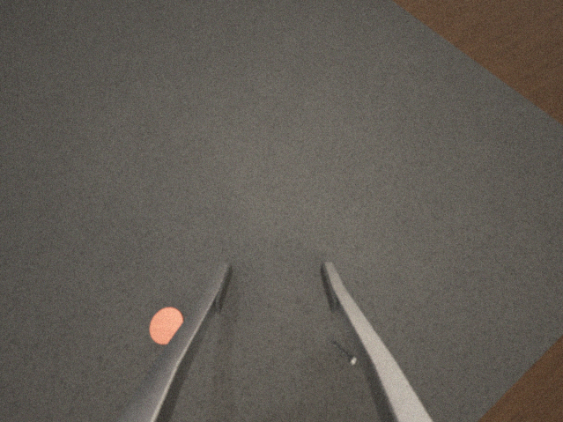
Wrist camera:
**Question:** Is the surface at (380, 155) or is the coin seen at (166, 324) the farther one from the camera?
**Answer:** The surface at (380, 155).

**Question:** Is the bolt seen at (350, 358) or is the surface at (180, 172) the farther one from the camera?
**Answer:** The surface at (180, 172).

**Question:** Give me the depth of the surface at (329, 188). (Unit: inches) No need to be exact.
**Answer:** 7 inches.

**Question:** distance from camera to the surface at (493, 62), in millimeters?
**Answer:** 1282 millimeters.

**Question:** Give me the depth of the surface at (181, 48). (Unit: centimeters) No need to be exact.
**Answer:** 25 centimeters.

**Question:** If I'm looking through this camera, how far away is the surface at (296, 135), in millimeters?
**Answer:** 209 millimeters.

